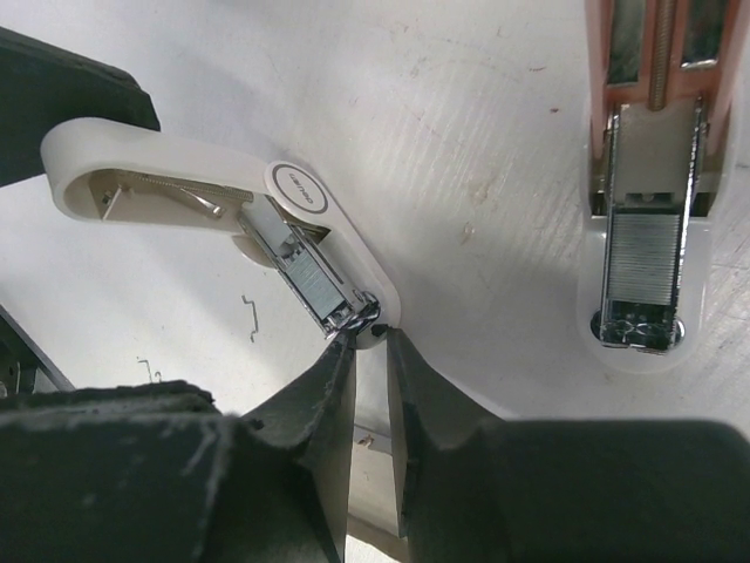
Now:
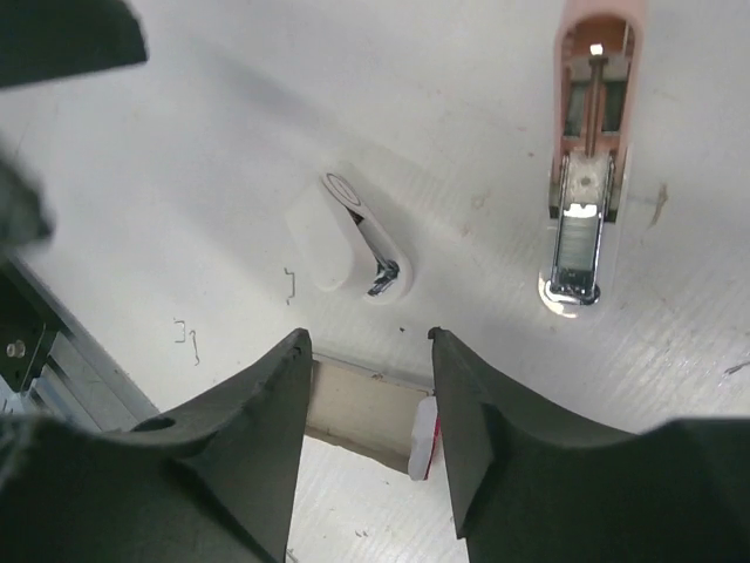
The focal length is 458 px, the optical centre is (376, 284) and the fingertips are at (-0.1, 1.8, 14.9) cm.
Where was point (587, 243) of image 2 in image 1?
[660, 257]
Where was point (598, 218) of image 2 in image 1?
[678, 214]
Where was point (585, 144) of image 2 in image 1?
[649, 87]
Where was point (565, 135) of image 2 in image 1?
[611, 82]
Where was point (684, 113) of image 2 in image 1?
out of view
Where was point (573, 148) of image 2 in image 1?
[626, 100]
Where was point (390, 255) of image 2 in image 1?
[367, 282]
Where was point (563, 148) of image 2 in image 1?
[607, 102]
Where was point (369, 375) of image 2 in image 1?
[358, 440]
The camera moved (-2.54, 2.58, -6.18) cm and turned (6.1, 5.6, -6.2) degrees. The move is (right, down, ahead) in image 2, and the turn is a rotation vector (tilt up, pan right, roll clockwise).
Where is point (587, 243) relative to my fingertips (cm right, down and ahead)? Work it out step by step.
Same point in image 1: (660, 257)
Lens distortion: small
Without the rotation = (660, 257) rotated by (-6.1, -5.6, 6.2) degrees = (601, 333)
Parallax in y = 333 - 243 = 90 px
Pixels from centre = 333 - 284 = 49 px
Depth = (focal length × move down - pixels from centre × move ahead) / parallax = (458 × 2.58 - 49 × (-6.18)) / 90 = (1181.64 - (-302.82)) / 90 = 1484.46 / 90 = 16.5 cm
Right of the camera = (x - centre x) × depth / focal length = (587 - 376) × 16.5 / 458 = 7.6 cm
Down from the camera = (y - centre y) × depth / focal length = (243 - 284) × 16.5 / 458 = -1.5 cm
From the fingertips = (right, down, depth) - fingertips = (7.6, -1.5, 16.5) - (-0.1, 1.8, 14.9) = (7.7, -3.3, 1.6) cm
Between the fingers? no
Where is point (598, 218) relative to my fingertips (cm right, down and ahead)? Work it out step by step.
Same point in image 1: (678, 214)
Lens distortion: small
Without the rotation = (678, 214) rotated by (-6.1, -5.6, 6.2) degrees = (619, 294)
Parallax in y = 294 - 218 = 76 px
Pixels from centre = 294 - 284 = 10 px
Depth = (focal length × move down - pixels from centre × move ahead) / parallax = (458 × 2.58 - 10 × (-6.18)) / 76 = (1181.64 - (-61.8)) / 76 = 1243.44 / 76 = 16.4 cm
Right of the camera = (x - centre x) × depth / focal length = (598 - 376) × 16.4 / 458 = 7.9 cm
Down from the camera = (y - centre y) × depth / focal length = (218 - 284) × 16.4 / 458 = -2.4 cm
From the fingertips = (right, down, depth) - fingertips = (7.9, -2.4, 16.4) - (-0.1, 1.8, 14.9) = (8.0, -4.2, 1.5) cm
Between the fingers? no
